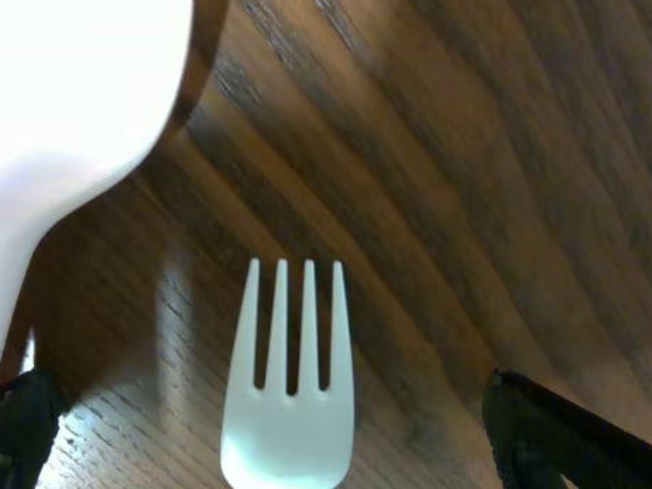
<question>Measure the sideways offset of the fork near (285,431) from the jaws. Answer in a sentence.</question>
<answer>The lateral offset of the fork near (285,431) from the gripper fingertips is 0.5 centimeters right.</answer>
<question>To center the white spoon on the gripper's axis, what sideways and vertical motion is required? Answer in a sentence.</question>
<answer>For a straight-on approach to the white spoon, shift the end effector 2.9 centimeters left and 6.8 centimeters up.</answer>
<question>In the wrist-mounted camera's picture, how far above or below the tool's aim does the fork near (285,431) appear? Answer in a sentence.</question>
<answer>In the tool frame, the up-or-down offset from the tool line to the fork near (285,431) is 0.2 centimeters down.</answer>
